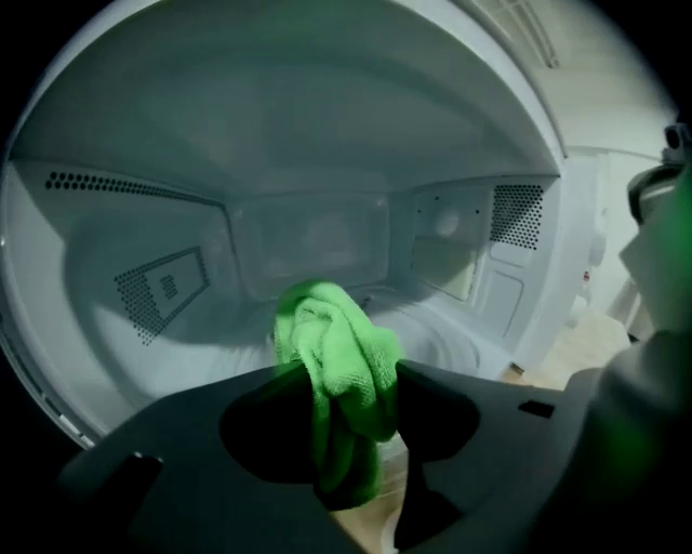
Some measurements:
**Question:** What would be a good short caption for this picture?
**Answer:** Robot gripper wiping a microwave

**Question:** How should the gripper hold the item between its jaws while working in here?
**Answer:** Grip the cloth firmly near its middle so it doesn't slip out while wiping.

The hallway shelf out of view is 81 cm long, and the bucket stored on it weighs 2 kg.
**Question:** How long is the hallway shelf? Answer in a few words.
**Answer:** 81 cm long

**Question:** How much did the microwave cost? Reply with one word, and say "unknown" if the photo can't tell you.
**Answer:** Unknown

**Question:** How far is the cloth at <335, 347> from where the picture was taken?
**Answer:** 76 millimetres

